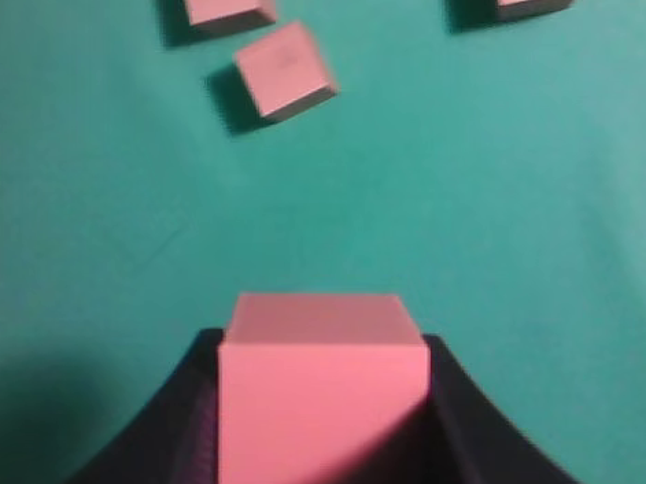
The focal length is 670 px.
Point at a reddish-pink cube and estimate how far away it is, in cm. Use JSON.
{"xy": [287, 77], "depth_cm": 27.2}
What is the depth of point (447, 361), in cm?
10.5
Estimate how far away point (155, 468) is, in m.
0.08
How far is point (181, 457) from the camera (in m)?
0.08
